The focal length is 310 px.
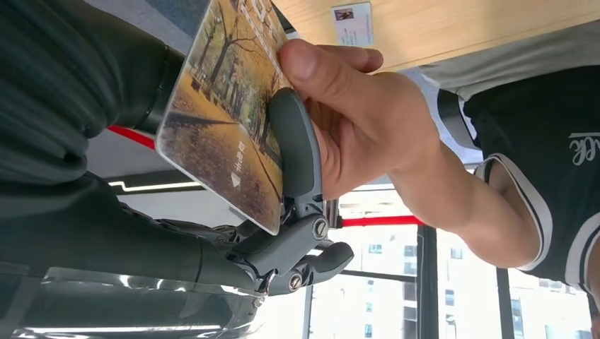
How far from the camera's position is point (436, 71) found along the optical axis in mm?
720

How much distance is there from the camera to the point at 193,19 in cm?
150.9

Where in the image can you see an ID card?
(351,23)

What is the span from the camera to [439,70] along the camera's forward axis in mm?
711

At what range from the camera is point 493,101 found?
0.69 meters

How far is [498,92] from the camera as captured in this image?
27.45 inches

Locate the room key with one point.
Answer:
(222, 120)
